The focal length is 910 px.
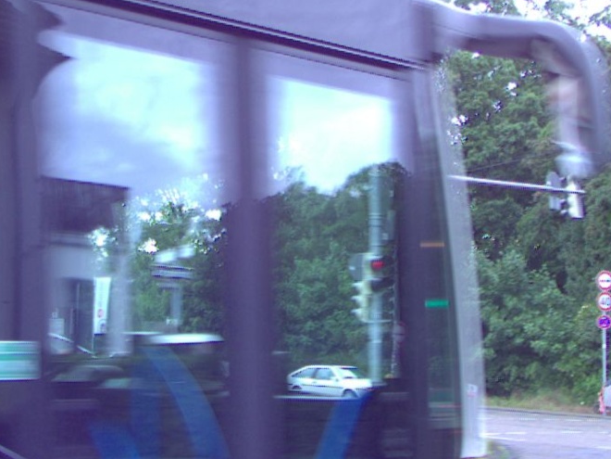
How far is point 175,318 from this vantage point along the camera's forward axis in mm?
2442

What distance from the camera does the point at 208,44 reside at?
2.58 meters

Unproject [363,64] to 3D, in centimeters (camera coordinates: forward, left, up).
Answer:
(300, -16, 49)

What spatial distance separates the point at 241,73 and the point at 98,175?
1.47 metres

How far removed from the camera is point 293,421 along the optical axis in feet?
9.03

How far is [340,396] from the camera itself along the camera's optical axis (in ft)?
9.60

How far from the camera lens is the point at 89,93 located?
445 cm

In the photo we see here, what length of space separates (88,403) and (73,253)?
6.95ft

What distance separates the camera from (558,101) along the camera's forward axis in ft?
11.1

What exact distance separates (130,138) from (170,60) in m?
1.67

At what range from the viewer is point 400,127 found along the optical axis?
3314 mm

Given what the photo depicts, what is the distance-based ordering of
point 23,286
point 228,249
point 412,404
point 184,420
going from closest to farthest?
point 184,420 < point 228,249 < point 412,404 < point 23,286

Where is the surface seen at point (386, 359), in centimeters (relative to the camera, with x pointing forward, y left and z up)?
(300, -25, -40)

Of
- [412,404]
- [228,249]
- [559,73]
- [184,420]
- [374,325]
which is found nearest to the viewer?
[184,420]

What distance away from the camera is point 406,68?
3.37m

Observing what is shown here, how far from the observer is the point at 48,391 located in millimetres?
3480

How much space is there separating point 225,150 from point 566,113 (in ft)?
4.20

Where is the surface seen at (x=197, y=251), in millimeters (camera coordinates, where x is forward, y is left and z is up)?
(2518, 299, -57)

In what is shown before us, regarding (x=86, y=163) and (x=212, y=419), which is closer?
(x=212, y=419)

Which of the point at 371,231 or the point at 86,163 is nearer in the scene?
the point at 371,231

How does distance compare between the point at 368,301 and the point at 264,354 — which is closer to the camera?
the point at 368,301

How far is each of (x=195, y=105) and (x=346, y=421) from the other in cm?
104

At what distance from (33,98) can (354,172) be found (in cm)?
199
